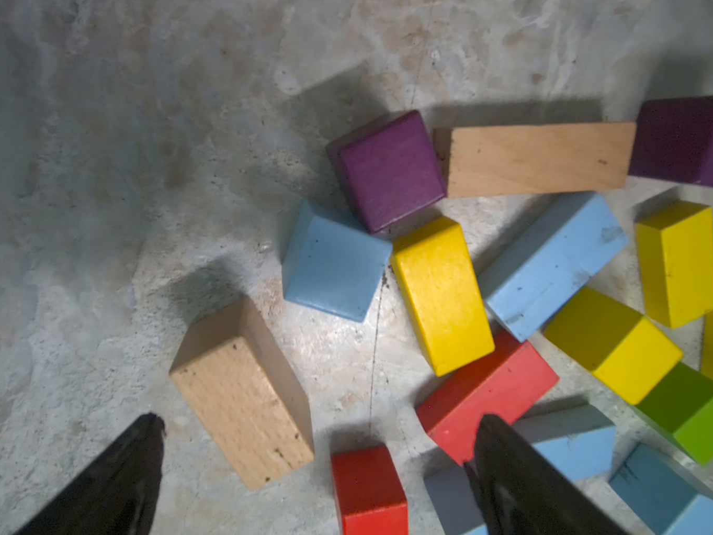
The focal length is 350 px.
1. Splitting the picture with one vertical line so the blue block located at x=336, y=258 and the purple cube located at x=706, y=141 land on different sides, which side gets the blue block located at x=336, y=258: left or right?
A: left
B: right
A
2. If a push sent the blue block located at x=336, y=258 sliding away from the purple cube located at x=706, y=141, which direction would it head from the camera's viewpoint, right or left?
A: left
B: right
A
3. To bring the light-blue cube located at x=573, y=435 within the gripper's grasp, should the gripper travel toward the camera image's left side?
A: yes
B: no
B
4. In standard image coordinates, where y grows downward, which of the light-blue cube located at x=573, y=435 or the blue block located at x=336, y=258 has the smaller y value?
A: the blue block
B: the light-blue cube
A
